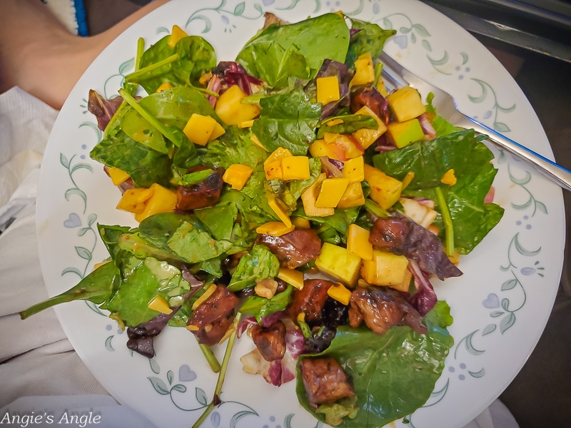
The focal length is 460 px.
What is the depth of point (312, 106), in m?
0.212
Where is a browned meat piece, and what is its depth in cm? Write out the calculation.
Position in the image: (382, 310)
Endpoints: (350, 302), (425, 326)
Apparent size = sqrt((425 - 350)^2 + (326 - 302)^2) = 79 px
Actual size ≈ 3.6 cm
Depth = focal length * actual size / apparent size = 460 * 3.6 / 79 = 21.0 cm
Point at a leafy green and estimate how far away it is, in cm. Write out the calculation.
Position in the image: (295, 49)
Endpoints: (242, 65), (347, 32)
Apparent size = sqrt((347 - 242)^2 + (65 - 32)^2) = 110 px
Actual size ≈ 5.5 cm
Depth = focal length * actual size / apparent size = 460 * 5.5 / 110 = 23.0 cm
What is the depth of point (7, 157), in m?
0.313
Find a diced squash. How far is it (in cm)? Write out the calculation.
Position in the image: (386, 269)
Endpoints: (361, 267), (410, 272)
Apparent size = sqrt((410 - 361)^2 + (272 - 267)^2) = 49 px
Actual size ≈ 2.3 cm
Depth = focal length * actual size / apparent size = 460 * 2.3 / 49 = 21.6 cm
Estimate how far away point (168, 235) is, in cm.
21.4
